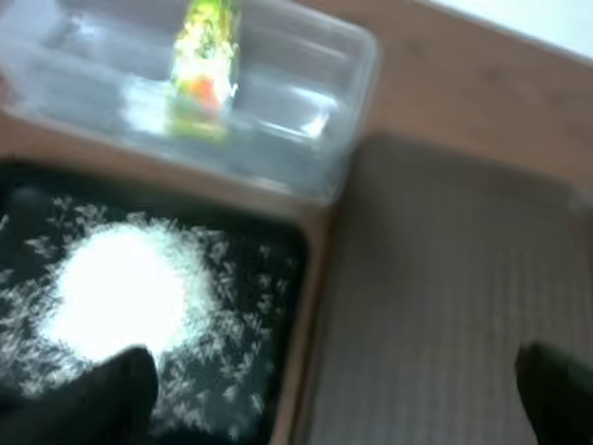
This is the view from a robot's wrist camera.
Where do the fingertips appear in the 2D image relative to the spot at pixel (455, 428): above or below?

above

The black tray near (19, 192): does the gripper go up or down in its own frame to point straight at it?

down

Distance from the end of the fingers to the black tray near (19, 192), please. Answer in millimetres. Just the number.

372

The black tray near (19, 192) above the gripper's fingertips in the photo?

yes

